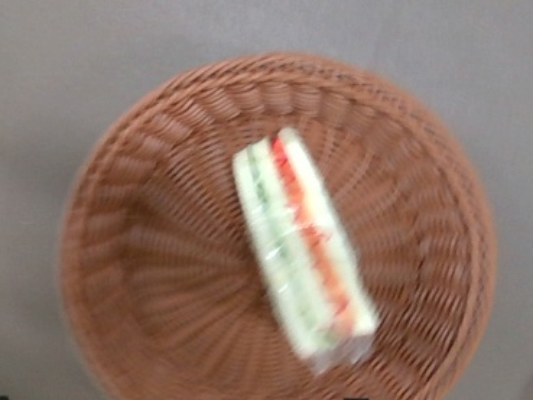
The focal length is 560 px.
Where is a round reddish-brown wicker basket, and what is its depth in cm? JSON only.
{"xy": [178, 334], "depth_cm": 43.6}
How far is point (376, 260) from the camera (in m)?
0.41
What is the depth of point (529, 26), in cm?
38.6
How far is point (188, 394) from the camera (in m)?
0.43
